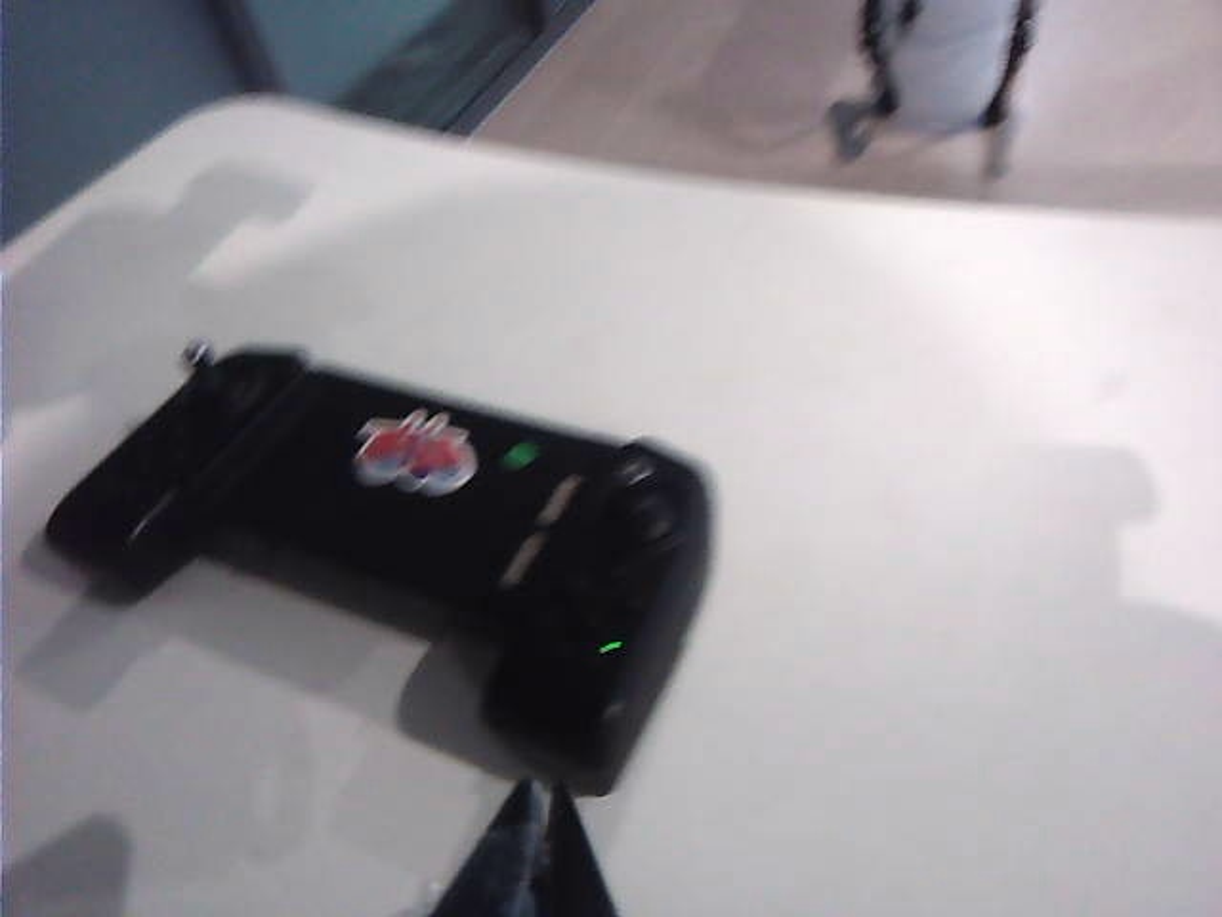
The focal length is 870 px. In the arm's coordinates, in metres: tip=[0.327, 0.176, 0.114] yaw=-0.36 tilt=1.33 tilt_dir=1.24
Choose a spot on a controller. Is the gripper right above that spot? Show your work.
Controller: pixel (566, 539)
Spot straight below the gripper: below the image
Offset right in the image ≈ -0.026 m
Offset up in the image ≈ 0.131 m
Image right, in the arm's axes = (cos(yaw), sin(yaw)) = (cos(-0.36), sin(-0.36)) = (0.936, -0.352)
Image up, in the arm's axes = (-sin(yaw), cos(yaw)) = (0.352, 0.936)
Move = offset right * image right + offset up * image up = -0.026 * (0.936, -0.352) + 0.131 * (0.352, 0.936) = (0.022, 0.132) m
New position = tip + move = (0.327, 0.176) + (0.022, 0.132) = (0.349, 0.308) m
Length of the move = sqrt(0.022^2 + 0.132^2) = 0.134 m
Lined up (within 0.02 m)? 0.134 >= 0.02, so no
